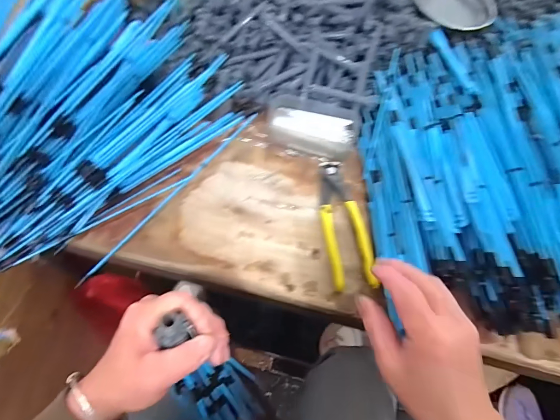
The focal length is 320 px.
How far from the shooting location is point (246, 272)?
35.1 cm

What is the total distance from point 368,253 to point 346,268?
0.031m

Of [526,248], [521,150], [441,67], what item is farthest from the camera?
[441,67]

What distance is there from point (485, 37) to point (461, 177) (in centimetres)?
24.8

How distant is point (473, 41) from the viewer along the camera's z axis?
473 millimetres

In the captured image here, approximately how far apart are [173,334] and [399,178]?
0.308m

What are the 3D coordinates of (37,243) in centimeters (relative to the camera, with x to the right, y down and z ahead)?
(-25.6, 3.5, 31.9)

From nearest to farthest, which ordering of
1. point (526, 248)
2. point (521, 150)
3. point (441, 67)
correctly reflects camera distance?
1. point (526, 248)
2. point (521, 150)
3. point (441, 67)

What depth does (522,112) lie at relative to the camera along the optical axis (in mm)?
388

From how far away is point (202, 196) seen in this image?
38.8 centimetres

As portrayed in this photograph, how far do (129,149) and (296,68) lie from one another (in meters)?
0.260

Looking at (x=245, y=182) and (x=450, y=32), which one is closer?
(x=245, y=182)

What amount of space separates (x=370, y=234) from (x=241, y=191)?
0.541ft

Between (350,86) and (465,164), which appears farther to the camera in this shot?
(350,86)

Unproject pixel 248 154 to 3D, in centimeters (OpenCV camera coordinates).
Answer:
(-4.4, -7.5, 42.9)

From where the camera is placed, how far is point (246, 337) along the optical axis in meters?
1.023

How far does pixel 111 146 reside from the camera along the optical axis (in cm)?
36.1

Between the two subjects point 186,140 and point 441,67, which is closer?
point 186,140

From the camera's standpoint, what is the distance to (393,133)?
1.408 ft

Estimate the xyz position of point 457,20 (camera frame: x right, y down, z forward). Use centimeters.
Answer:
(29.2, -31.3, 54.7)

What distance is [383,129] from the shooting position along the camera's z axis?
0.437 metres

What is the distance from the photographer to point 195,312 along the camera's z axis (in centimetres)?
24.1

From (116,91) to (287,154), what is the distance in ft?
0.732
